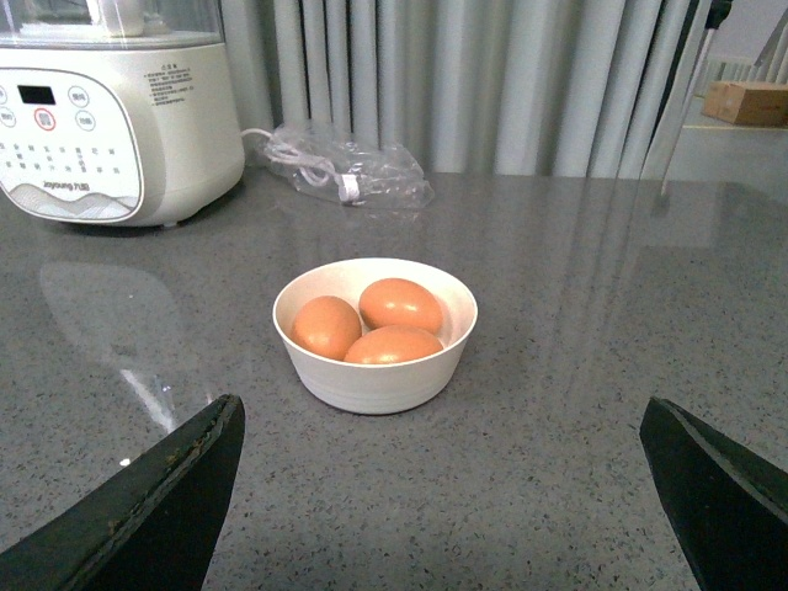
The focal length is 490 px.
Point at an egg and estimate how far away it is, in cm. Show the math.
Position in the image: (395, 344)
Edge pixels: (352, 344), (441, 344)
Apparent size = 441 − 352 = 89 px
True size ≈ 4.8 cm
Distance from the camera = focal length × true size ÷ apparent size = 490 × 4.8 ÷ 89 = 26.4 cm
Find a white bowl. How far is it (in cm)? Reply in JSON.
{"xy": [360, 388], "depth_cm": 25.1}
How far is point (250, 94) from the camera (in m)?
0.65
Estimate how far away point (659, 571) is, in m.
0.20
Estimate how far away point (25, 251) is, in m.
0.45
